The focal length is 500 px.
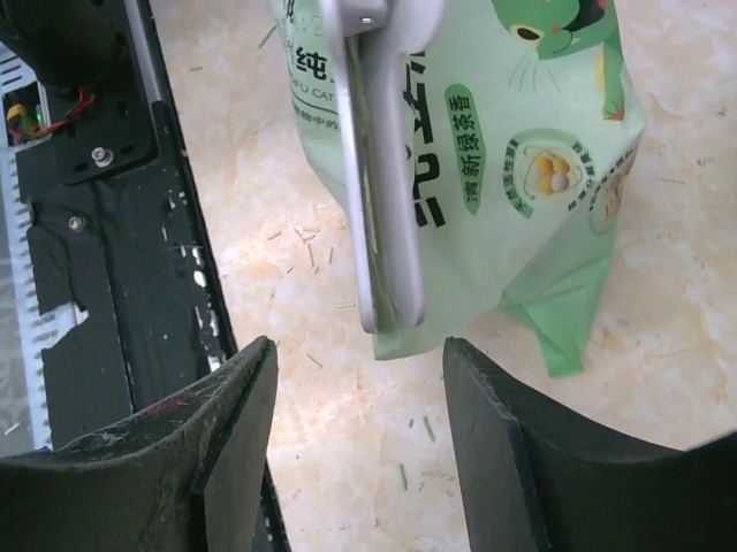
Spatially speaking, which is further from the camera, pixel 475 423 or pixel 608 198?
pixel 608 198

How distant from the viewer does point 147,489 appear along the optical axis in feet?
0.201

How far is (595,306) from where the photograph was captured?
270mm

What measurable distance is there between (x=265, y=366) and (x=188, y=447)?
5.3 centimetres

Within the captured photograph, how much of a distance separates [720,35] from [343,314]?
30.9 centimetres

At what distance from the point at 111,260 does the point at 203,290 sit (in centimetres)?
6.9

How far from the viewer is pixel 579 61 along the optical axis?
0.712 ft

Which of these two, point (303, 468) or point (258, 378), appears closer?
point (258, 378)

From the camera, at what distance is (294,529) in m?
0.275

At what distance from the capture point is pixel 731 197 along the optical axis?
29.2cm

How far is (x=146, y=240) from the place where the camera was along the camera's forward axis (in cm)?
33.6

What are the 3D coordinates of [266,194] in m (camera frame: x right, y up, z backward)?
(-0.068, 0.055, -0.337)

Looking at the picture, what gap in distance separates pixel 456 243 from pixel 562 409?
127 mm

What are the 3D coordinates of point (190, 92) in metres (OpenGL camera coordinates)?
(-0.132, 0.136, -0.370)

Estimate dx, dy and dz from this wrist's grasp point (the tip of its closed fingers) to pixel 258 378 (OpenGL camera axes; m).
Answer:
(-0.026, -0.004, 0.028)

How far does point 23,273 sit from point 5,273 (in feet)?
0.045

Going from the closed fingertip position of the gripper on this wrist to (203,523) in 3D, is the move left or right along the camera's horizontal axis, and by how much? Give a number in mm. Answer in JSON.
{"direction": "left", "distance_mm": 26}

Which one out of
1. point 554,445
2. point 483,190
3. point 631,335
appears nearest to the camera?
point 554,445

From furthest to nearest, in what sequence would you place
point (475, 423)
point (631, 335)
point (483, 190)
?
point (631, 335), point (483, 190), point (475, 423)

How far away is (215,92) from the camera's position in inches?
14.44

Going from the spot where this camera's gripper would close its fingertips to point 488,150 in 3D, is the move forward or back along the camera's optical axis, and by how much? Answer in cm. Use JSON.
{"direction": "forward", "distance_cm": 6.6}

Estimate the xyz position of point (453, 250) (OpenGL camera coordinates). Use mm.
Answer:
(36, 11, -212)

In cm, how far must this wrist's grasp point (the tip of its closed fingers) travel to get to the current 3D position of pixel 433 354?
15.0

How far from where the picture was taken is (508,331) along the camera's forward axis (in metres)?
0.289

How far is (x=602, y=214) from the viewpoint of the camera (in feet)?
0.745

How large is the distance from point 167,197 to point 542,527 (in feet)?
1.092

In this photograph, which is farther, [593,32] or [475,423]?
[593,32]
